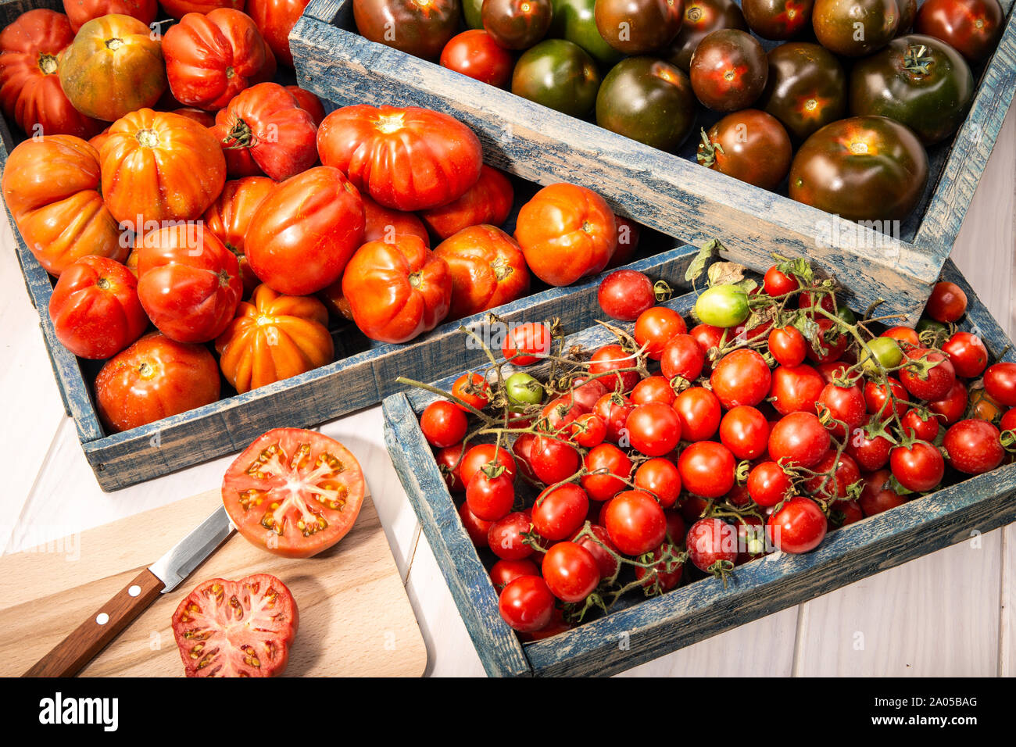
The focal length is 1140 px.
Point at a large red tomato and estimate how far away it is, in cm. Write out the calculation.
Pixel: (402, 154)
Opposite edges: (319, 135), (480, 169)
Apparent size = sqrt((480 - 319)^2 + (169 - 135)^2) = 165 px
Actual size: about 9.2 cm
Distance = focal length * actual size / apparent size = 1140 * 9.2 / 165 = 63.6 cm
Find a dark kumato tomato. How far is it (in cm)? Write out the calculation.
Pixel: (860, 169)
Opposite edges: (791, 172), (927, 168)
Apparent size = sqrt((927 - 791)^2 + (172 - 168)^2) = 136 px
Actual size: about 7.5 cm
Distance = focal length * actual size / apparent size = 1140 * 7.5 / 136 = 62.9 cm
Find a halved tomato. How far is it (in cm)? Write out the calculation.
Pixel: (294, 492)
Opposite edges: (223, 498), (364, 486)
Apparent size = sqrt((364 - 223)^2 + (498 - 486)^2) = 142 px
Actual size: about 7.4 cm
Distance = focal length * actual size / apparent size = 1140 * 7.4 / 142 = 59.4 cm
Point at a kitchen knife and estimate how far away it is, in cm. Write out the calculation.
Pixel: (133, 598)
Opposite edges: (21, 675), (229, 518)
Apparent size = sqrt((229 - 21)^2 + (675 - 518)^2) = 261 px
Actual size: about 13.0 cm
Distance = focal length * actual size / apparent size = 1140 * 13.0 / 261 = 56.8 cm
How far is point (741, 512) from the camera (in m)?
0.568
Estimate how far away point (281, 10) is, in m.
0.728
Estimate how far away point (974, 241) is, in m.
0.772
